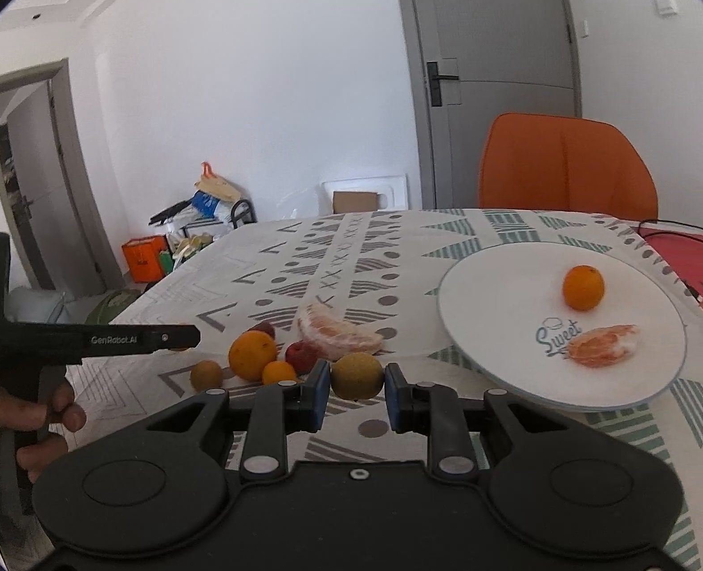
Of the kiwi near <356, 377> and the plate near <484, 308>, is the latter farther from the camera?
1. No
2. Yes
2.
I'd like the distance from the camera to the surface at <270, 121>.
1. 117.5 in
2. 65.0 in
2.
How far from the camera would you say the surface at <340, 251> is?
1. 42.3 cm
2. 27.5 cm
1.
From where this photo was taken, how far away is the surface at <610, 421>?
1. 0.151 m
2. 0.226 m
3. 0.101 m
1.
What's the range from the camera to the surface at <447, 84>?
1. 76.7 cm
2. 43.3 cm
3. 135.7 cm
3.
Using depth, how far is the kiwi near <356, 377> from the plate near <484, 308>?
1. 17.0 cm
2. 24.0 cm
1.
